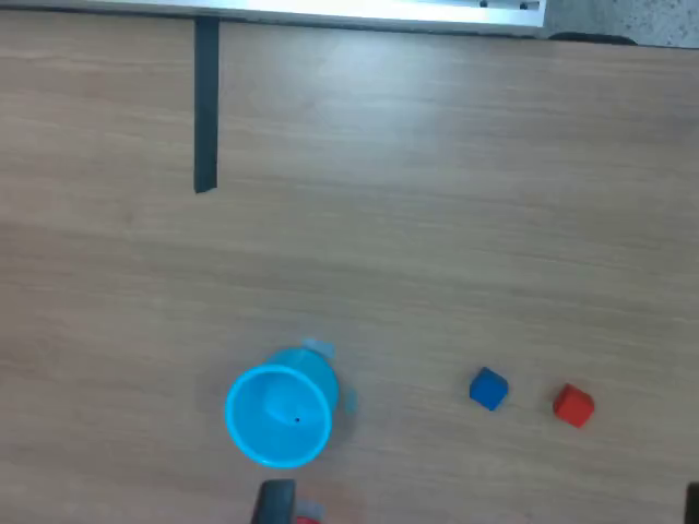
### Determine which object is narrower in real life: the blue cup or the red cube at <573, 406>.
The red cube

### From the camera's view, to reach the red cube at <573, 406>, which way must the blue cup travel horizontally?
Right

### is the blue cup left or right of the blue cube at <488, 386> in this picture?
Left

